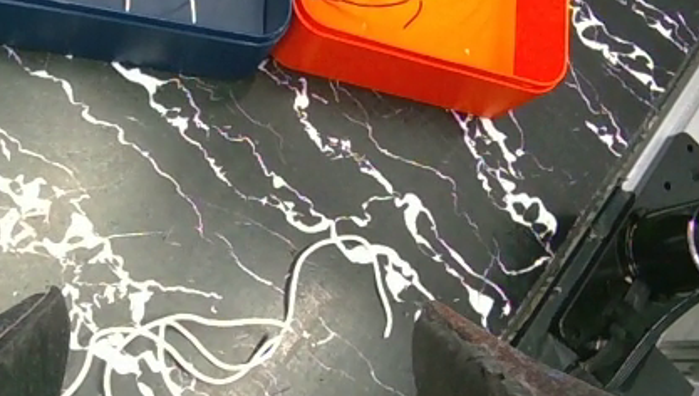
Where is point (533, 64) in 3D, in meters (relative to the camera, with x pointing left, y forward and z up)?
(-0.121, 0.510, 0.089)

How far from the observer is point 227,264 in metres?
0.420

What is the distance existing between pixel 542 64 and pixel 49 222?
1.074 feet

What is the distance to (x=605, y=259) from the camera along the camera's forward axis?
52.3cm

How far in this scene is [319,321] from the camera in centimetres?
43.7

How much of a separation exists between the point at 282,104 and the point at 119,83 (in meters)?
0.102

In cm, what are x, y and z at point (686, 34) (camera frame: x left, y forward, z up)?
(-26.4, 62.0, 12.9)

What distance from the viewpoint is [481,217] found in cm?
50.1

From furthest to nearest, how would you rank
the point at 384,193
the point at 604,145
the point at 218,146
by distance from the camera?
1. the point at 604,145
2. the point at 384,193
3. the point at 218,146

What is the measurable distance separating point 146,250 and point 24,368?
296mm

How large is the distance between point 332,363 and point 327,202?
9.8 centimetres

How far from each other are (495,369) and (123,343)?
317 mm

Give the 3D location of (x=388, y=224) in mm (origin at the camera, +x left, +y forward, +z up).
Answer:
(-23, 470, -17)

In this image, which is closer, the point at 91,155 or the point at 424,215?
the point at 91,155

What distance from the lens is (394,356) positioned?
45.3 cm

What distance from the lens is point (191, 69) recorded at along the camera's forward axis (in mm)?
426

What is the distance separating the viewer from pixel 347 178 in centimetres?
46.5

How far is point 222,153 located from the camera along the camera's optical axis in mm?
433

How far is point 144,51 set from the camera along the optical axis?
40.2cm

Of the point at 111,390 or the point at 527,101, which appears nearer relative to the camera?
the point at 111,390

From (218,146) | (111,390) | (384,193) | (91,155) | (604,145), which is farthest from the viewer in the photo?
(604,145)

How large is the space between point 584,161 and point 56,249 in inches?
14.61

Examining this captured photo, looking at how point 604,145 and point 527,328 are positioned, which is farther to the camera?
point 604,145
